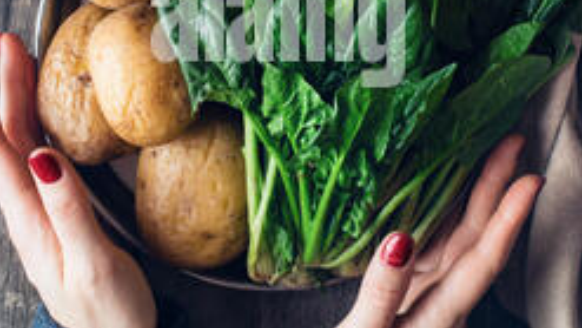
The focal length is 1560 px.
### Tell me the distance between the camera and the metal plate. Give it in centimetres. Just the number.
89.5

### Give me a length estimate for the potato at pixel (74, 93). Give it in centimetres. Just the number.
7.7

